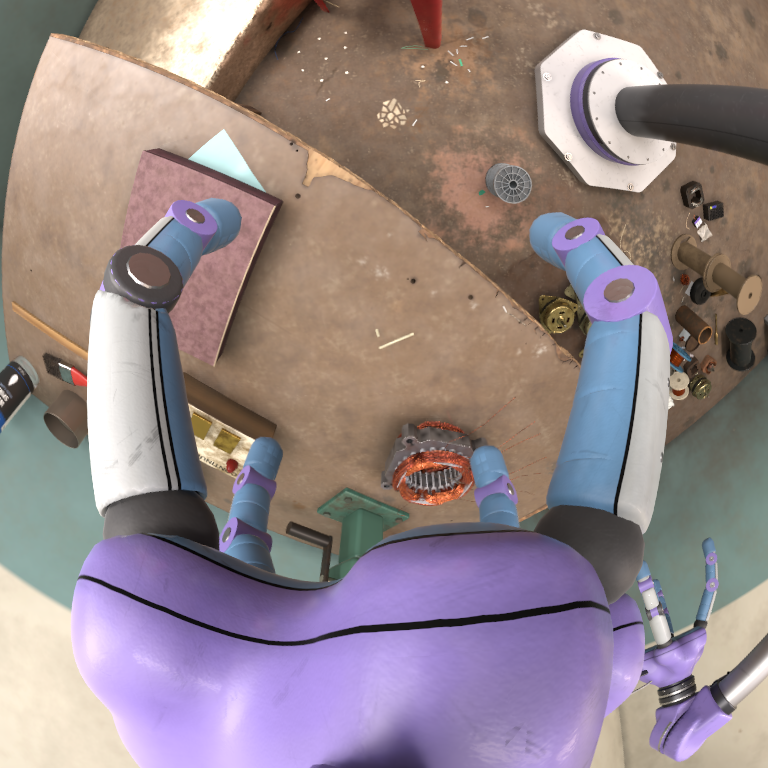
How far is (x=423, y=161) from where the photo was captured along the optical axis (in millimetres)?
832

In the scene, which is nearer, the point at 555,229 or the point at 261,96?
the point at 555,229

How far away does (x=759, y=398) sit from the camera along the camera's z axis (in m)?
1.129

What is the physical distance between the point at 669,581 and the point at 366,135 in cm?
235.0

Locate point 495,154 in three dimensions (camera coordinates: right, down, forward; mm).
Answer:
(317, -652, 803)

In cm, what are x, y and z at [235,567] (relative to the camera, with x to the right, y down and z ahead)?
(-2.4, 3.0, 4.7)

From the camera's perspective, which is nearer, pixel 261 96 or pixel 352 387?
pixel 352 387

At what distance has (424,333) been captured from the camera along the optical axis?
36.9 cm

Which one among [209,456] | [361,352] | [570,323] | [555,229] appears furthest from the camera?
[570,323]

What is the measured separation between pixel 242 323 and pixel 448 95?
0.857 m

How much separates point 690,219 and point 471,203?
879 mm

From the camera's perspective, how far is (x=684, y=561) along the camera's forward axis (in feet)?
3.815

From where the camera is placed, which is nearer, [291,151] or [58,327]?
[291,151]

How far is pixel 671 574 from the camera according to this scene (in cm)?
118.7

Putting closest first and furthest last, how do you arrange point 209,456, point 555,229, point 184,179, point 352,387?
point 555,229
point 184,179
point 352,387
point 209,456

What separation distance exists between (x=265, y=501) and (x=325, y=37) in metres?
1.080

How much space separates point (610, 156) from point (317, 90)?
83.2 centimetres

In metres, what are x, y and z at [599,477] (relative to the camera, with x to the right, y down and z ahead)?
(0.037, 0.016, 0.051)

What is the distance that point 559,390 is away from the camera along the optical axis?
415 mm

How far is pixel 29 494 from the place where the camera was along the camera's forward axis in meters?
0.382

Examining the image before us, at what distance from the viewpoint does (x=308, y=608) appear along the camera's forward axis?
1.62 inches

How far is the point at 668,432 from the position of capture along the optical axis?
153.0cm

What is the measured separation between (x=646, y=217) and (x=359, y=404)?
3.878ft
